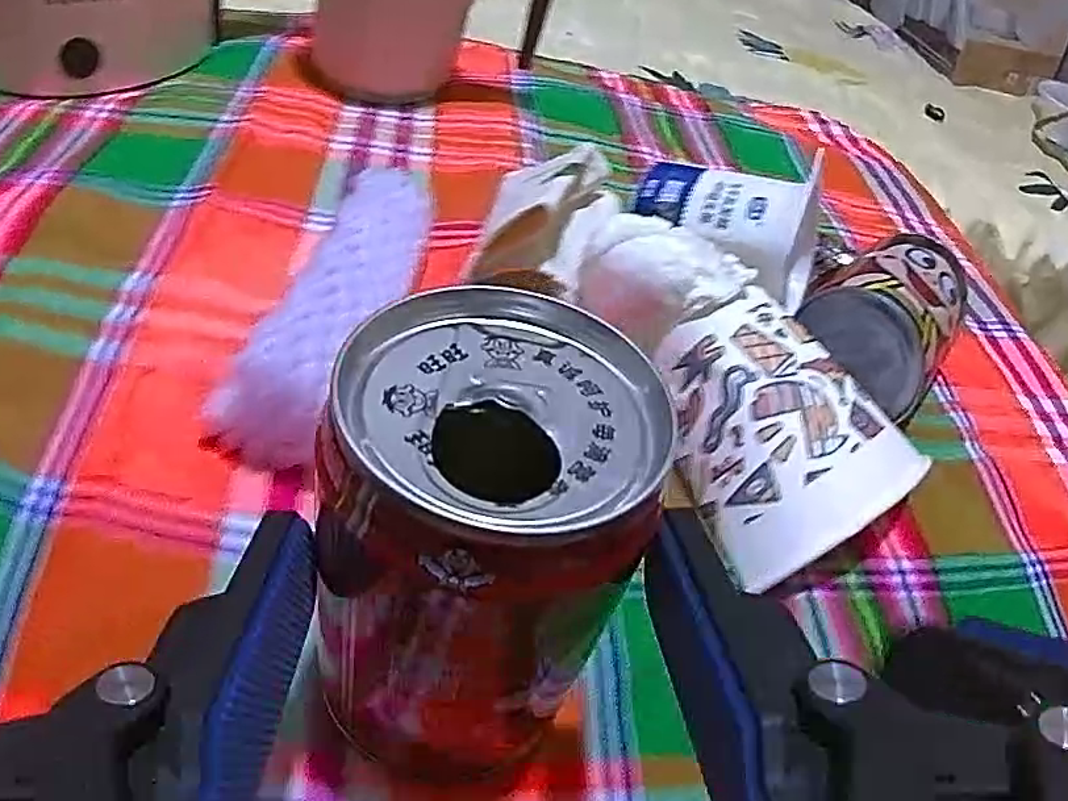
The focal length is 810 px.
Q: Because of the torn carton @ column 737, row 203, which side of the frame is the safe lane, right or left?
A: Left.
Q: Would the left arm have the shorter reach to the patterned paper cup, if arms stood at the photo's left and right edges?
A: No.
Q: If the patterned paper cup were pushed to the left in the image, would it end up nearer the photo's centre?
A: Yes.
